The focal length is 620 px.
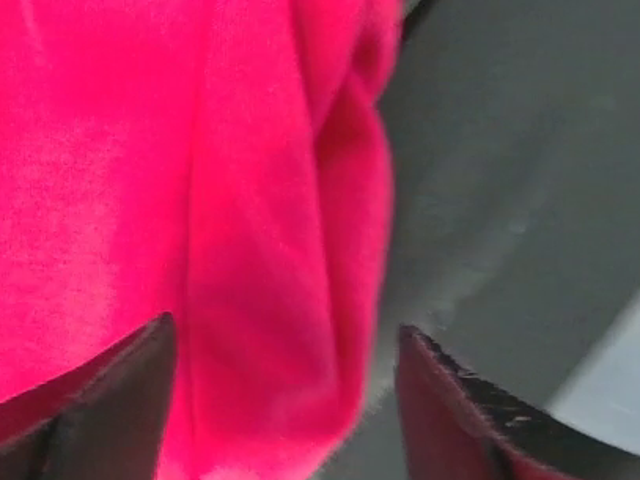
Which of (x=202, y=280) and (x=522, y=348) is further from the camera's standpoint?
(x=522, y=348)

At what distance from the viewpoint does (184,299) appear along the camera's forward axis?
164 mm

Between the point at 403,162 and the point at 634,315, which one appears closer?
the point at 403,162

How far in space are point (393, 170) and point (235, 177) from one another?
50mm

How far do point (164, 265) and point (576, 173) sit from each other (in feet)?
0.41

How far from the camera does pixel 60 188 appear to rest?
154 mm

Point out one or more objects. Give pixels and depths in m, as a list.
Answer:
- bunched hem (282,276): 0.150 m

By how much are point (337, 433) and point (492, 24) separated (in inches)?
4.65

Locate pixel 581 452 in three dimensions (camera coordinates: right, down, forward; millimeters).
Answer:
(32, 26, 75)

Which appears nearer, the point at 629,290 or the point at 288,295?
the point at 288,295

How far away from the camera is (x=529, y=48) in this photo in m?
0.17

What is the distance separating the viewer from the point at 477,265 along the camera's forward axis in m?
0.19

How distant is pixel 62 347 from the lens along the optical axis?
162 millimetres

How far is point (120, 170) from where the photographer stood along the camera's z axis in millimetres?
156

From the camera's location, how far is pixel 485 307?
0.19m

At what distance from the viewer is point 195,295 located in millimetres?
156

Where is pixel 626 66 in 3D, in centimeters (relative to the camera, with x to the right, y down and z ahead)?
(9.0, -5.1, 18.3)

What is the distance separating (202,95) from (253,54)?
0.02 metres
